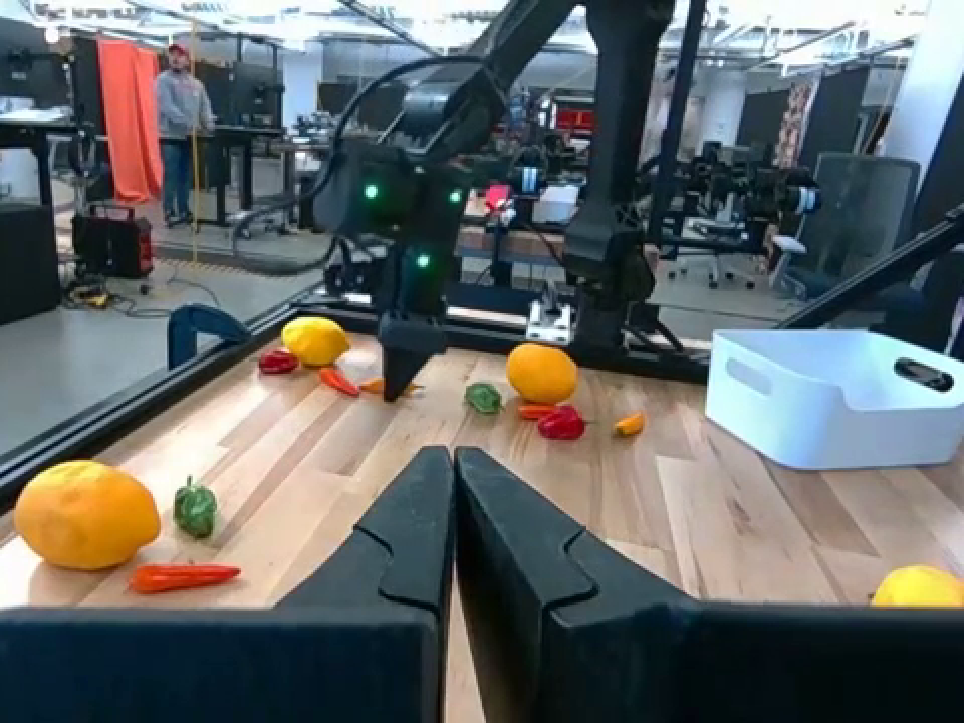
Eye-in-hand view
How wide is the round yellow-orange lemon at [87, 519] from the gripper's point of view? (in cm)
6.6 centimetres

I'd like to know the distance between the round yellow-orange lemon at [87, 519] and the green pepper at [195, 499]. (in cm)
7.0 centimetres

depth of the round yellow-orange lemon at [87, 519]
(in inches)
13.4 inches

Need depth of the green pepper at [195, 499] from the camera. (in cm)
39.7 centimetres

